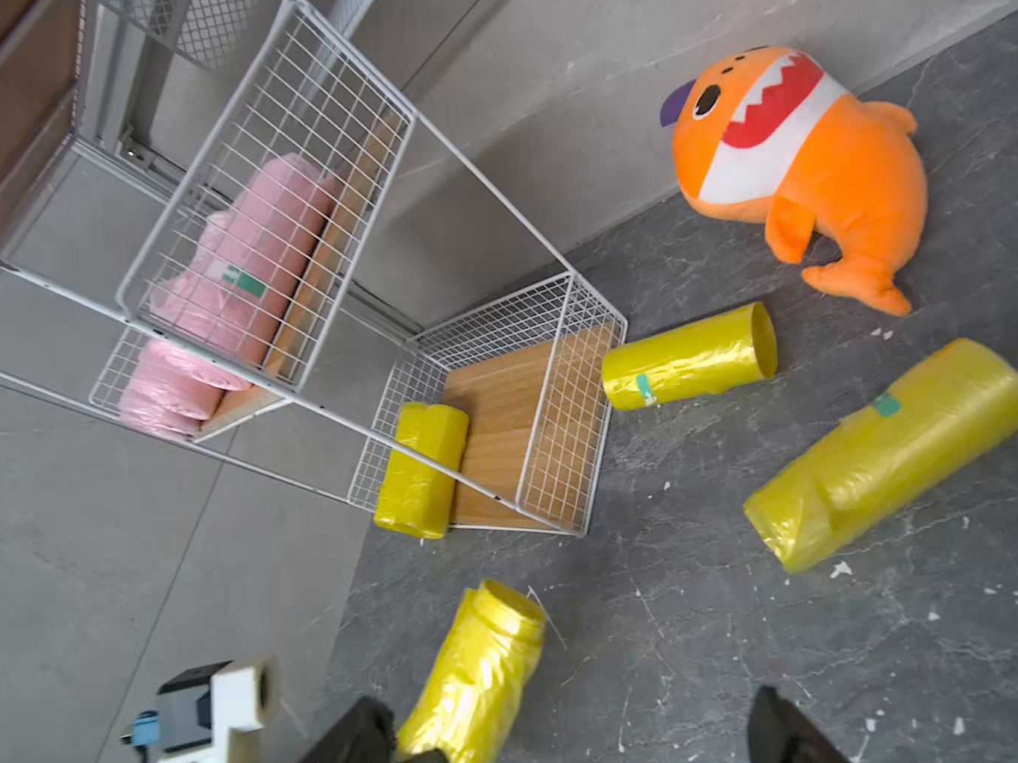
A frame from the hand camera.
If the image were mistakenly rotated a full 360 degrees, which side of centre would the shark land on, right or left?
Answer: right
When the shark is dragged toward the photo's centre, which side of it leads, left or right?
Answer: left
